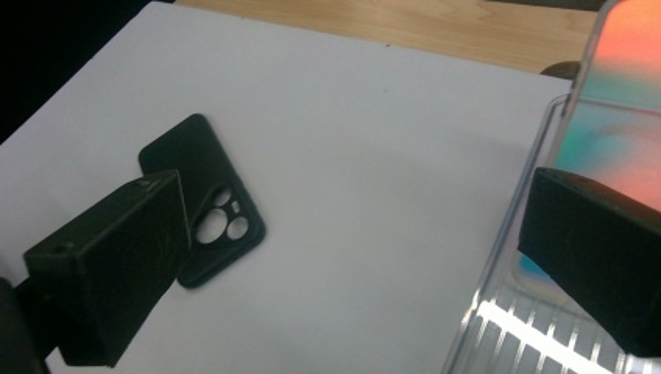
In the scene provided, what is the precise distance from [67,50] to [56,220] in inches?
14.64

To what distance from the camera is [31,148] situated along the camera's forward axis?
409 millimetres

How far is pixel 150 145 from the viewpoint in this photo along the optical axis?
332 millimetres

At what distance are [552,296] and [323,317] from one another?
132 millimetres

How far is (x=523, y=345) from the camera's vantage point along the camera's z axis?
17.8 cm

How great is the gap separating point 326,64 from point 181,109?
0.533ft

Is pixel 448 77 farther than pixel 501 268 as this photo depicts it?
Yes

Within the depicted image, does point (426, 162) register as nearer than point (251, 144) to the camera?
Yes

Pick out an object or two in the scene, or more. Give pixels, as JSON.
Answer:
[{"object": "phone", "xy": [624, 100]}]

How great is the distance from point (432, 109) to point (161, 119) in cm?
27.9

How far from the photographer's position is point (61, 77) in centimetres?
54.5

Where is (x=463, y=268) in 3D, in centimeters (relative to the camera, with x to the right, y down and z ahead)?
(8.2, 5.0, 20.6)

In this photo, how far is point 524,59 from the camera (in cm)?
29.1

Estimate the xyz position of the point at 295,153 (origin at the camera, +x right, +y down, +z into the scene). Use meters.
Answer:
(-0.029, -0.028, 0.287)

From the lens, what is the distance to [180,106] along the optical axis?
0.364m

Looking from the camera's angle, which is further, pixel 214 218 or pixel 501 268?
pixel 214 218

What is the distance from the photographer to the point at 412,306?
0.671ft

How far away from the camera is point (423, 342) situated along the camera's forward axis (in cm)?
19.4
